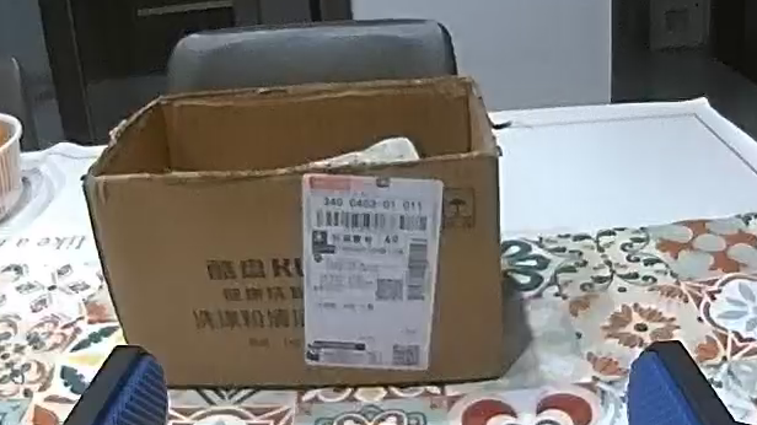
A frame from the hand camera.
> In the real world, how wide is the brown box? A rough figure will do. Tell me briefly.
Around 22 cm, I'd say.
> Give me the depth of the brown box. A rough figure will do. Tell me briefly.
Roughly 39 cm from the viewpoint.
